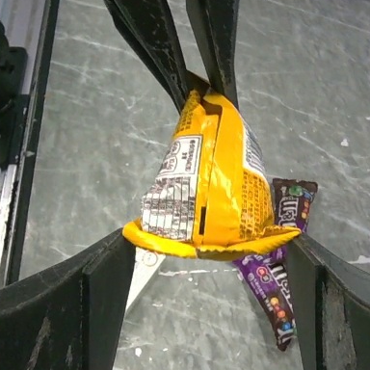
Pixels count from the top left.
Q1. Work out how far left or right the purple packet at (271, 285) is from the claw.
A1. Right 6 cm

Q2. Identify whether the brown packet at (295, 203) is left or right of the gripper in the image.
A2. Right

